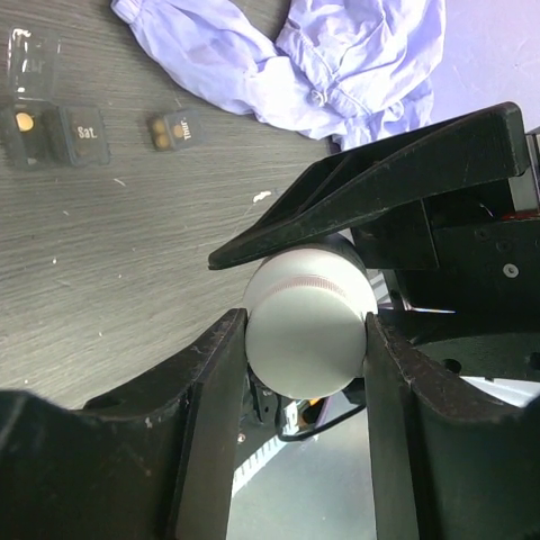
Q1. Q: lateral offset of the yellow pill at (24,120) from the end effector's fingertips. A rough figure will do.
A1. My estimate is 17 cm to the left.

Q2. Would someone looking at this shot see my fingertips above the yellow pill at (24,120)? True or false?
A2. False.

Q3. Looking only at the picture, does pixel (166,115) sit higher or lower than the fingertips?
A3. Pixel (166,115) is higher in the picture.

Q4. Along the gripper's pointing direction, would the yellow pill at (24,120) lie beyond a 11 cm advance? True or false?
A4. true

